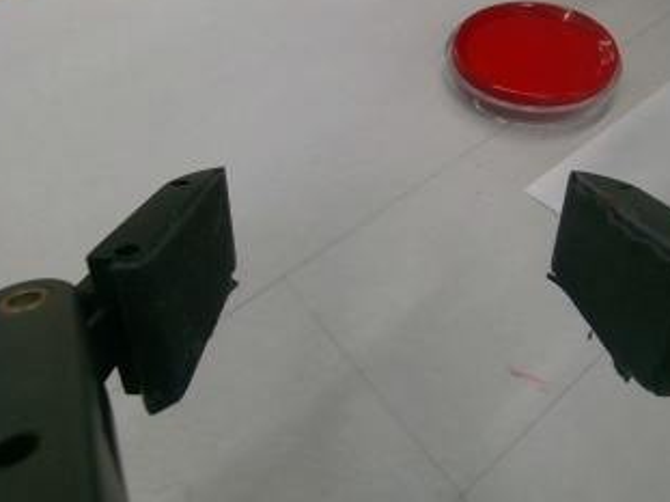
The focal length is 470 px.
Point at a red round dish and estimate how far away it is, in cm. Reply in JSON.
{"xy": [533, 54], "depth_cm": 21.5}
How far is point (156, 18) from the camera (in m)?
0.270
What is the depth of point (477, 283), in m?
0.165
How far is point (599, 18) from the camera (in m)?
0.250
